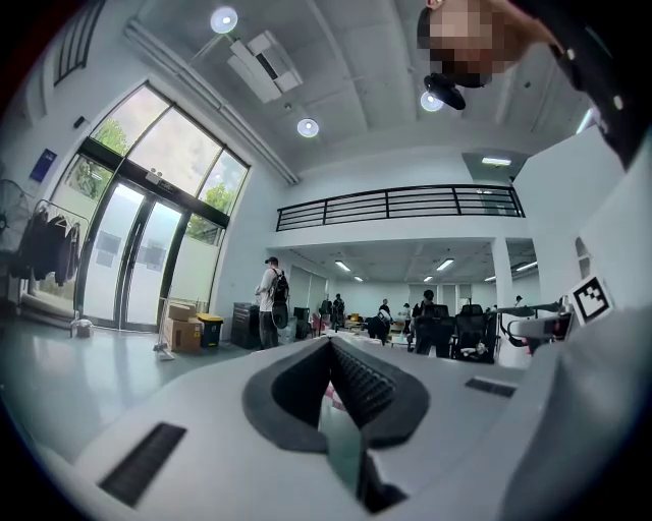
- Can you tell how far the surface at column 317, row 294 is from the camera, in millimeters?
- 6866 mm.
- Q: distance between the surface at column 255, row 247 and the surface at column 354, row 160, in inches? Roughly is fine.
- 143 in.
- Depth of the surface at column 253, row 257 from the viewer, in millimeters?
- 3780 mm.
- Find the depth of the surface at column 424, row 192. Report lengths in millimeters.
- 2933 mm.
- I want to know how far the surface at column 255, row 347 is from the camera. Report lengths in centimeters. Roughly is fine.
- 273 cm.
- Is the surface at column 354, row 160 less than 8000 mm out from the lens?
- Yes.
